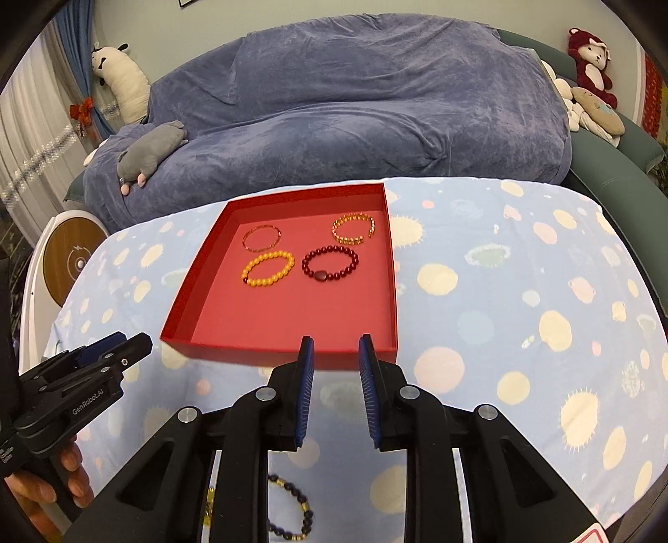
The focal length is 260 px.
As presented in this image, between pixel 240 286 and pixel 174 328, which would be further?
pixel 240 286

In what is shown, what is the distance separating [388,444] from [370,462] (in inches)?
5.88

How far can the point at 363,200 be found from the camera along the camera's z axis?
0.355 meters

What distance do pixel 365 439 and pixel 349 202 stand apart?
0.983 ft

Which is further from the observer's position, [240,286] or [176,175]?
[176,175]

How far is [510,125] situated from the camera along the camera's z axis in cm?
66.0

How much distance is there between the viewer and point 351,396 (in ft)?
0.707

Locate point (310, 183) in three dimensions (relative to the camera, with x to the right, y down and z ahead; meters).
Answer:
(-0.084, -0.331, 0.831)

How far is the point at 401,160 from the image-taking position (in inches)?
30.06

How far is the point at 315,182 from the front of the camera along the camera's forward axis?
0.829m

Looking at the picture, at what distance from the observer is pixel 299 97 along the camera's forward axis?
37.11 inches

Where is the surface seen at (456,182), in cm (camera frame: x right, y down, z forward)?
(21.0, -17.2, 39.3)

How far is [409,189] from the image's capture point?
1.293ft

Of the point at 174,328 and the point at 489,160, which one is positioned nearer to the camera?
the point at 174,328

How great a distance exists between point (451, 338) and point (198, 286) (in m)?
0.301

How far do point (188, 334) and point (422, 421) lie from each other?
29.2cm

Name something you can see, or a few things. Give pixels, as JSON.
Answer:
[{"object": "dark beaded bracelet", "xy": [299, 507]}]

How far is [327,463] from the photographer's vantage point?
179 mm
